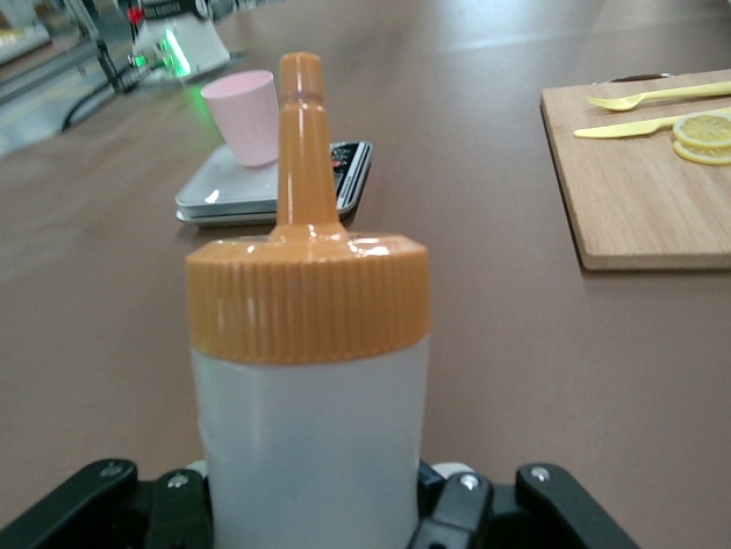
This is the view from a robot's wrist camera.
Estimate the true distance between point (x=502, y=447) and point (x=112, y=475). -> 218 millimeters
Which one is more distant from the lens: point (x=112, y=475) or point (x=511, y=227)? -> Point (x=511, y=227)
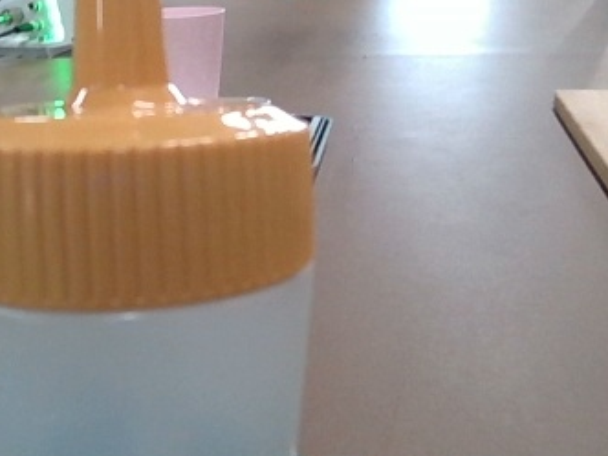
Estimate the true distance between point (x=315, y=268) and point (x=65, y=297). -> 348 millimeters
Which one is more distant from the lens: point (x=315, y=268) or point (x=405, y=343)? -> Point (x=315, y=268)
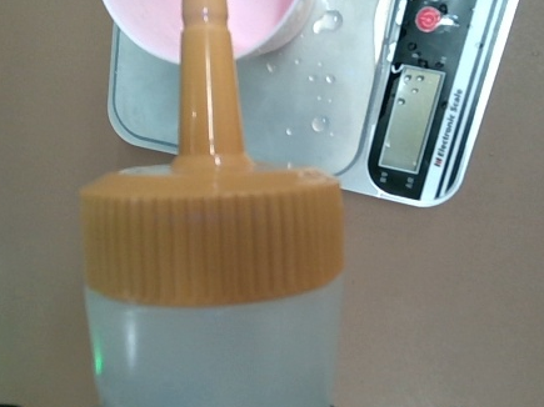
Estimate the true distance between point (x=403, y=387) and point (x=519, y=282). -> 104 millimeters
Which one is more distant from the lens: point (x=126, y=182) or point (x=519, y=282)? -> Point (x=519, y=282)
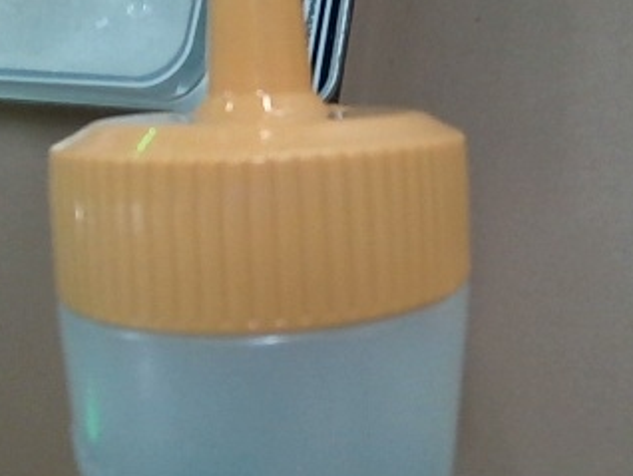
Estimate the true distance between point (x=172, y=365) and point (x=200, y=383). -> 3 millimeters
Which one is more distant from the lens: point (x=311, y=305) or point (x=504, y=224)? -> Point (x=504, y=224)
